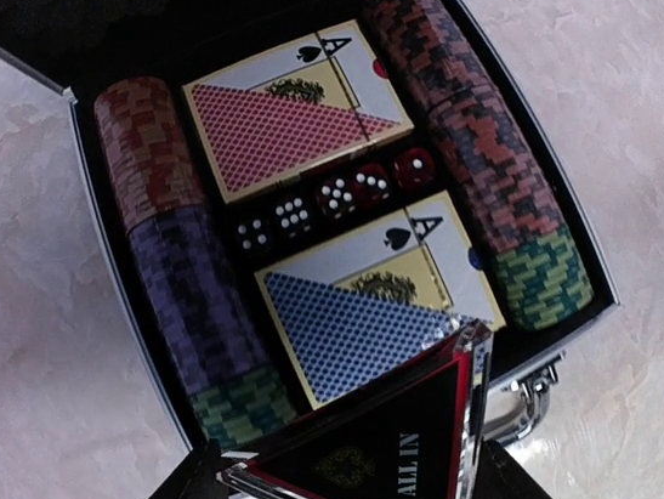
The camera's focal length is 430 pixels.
dist the spot at pixel 68,407 to the spot at pixel 77,84 (cm) = 16.6
estimated depth of the spot at pixel 43,58 (cm) = 14.7
range to the spot at pixel 565,85 (cm) = 21.7
the spot at pixel 270,451 z distance from camera (cm) = 8.8
depth reading for the spot at pixel 332,3 (cm) = 18.3
the spot at pixel 68,407 depth (cm) = 18.9
the spot at pixel 565,85 to the spot at pixel 109,85 straight line (cm) = 24.9
